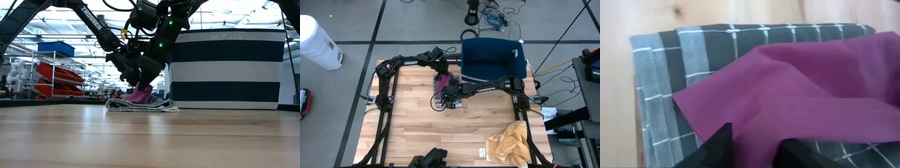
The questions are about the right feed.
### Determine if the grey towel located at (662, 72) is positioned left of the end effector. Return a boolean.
true

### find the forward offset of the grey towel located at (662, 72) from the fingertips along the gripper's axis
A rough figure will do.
4 centimetres

